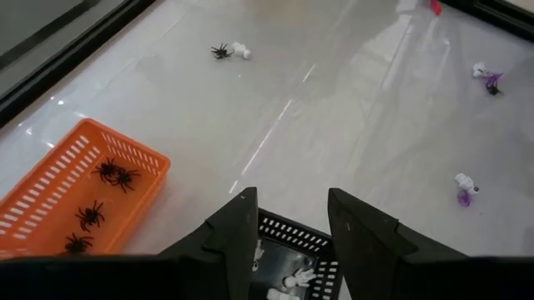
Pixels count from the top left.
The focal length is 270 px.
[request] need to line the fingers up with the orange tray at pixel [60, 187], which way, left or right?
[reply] In the photo, the orange tray at pixel [60, 187] is found to the left of the gripper.
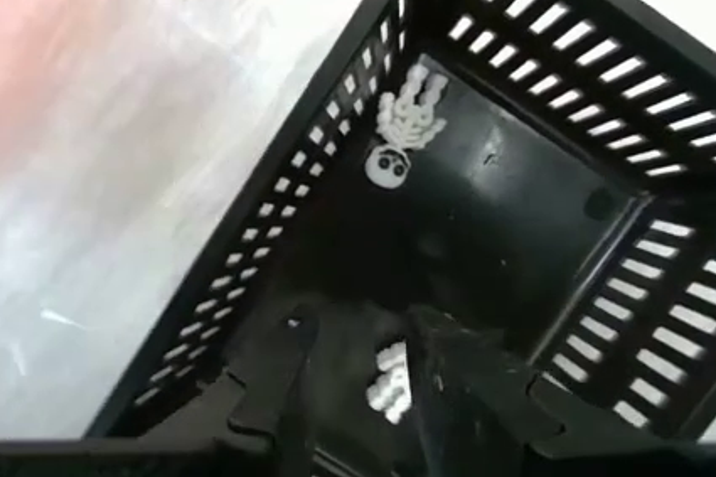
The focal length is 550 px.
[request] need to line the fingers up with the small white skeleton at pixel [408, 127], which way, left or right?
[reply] In the photo, the small white skeleton at pixel [408, 127] is found to the right of the gripper.
